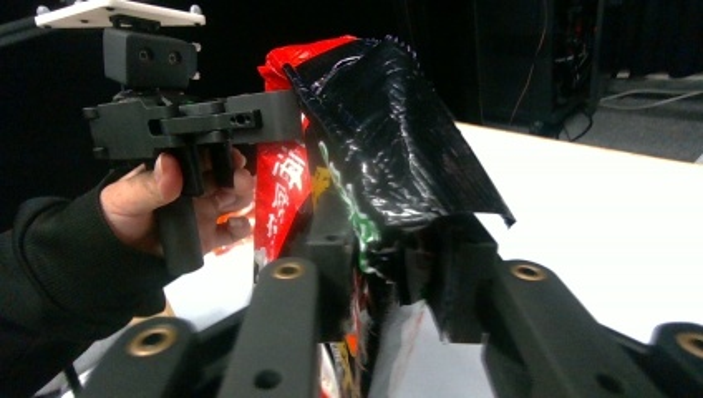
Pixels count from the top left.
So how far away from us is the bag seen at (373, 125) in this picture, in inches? 3.5
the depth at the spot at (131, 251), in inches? 9.0
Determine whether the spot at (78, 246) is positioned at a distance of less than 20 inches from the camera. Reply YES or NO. YES.
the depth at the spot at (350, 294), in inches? 3.1
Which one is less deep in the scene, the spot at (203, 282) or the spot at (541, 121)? spot at (203, 282)
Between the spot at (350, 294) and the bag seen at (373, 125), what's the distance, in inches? 1.6
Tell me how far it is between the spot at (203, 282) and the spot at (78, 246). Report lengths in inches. 9.3
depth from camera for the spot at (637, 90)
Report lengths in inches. 69.0
